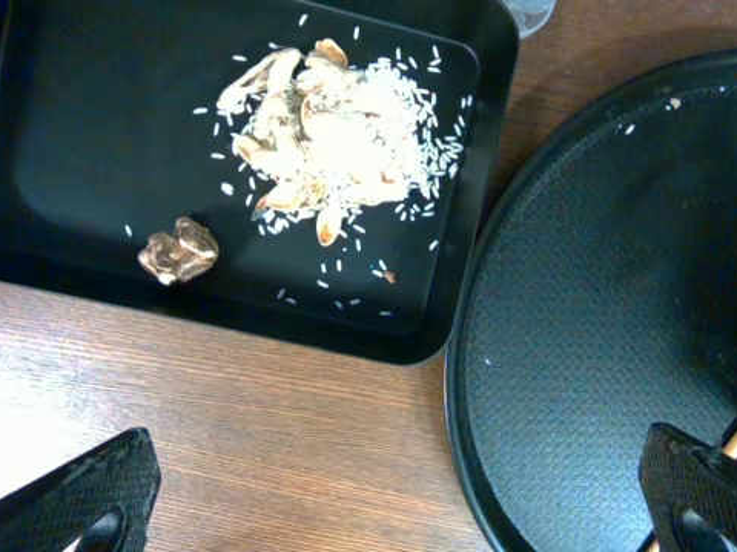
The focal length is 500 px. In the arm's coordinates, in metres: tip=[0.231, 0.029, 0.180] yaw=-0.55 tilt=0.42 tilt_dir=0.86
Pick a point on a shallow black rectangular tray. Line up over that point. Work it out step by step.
Shallow black rectangular tray: at (65, 137)
Where the gripper would land: (377, 322)
Gap right in the picture ≈ -0.166 m
Gap up in the picture ≈ 0.099 m
Picture right, in the arm's axes = (cos(yaw), sin(yaw)) = (cos(-0.55), sin(-0.55)) = (0.853, -0.523)
Picture up, in the arm's axes = (-sin(yaw), cos(yaw)) = (0.523, 0.853)
Move = gap right * picture right + gap up * picture up = -0.166 * (0.853, -0.523) + 0.099 * (0.523, 0.853) = (-0.090, 0.171) m
Goal = tip + move = (0.231, 0.029) + (-0.090, 0.171) = (0.141, 0.200) m
Length of the move = sqrt((-0.090)^2 + 0.171^2) = 0.193 m
Lined up before the move (within 0.02 m)? 0.193 >= 0.02, so no
